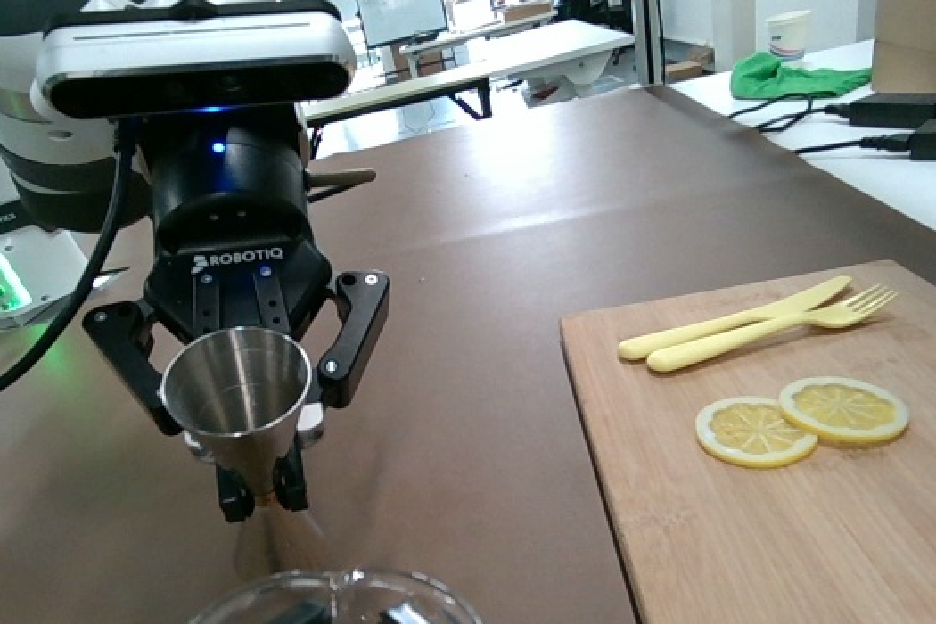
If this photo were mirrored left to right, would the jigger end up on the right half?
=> yes
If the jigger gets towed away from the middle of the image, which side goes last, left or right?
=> right
